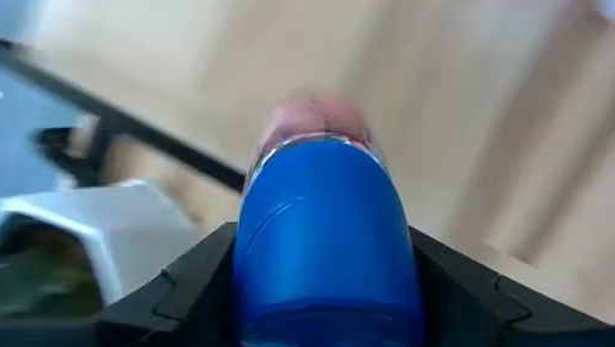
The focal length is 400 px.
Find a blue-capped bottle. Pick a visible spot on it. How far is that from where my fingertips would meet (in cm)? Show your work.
Where the fingertips would meet: at (324, 243), depth ~ 11.0 cm
Blue-capped bottle: at (327, 289), depth ~ 6.9 cm
Forward = object depth - fingertip depth = 6.9 - 11.0 = -4.1 cm
Right of the fingertips ~ -0.3 cm
Down from the fingertips ~ 0.1 cm
Total distance = sqrt(forward**2 + right**2 + down**2) = sqrt((-4.1)**2 + (-0.3)**2 + 0.1**2) = 4.1 cm
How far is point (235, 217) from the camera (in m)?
0.385
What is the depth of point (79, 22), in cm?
39.8
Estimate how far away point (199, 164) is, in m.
0.386
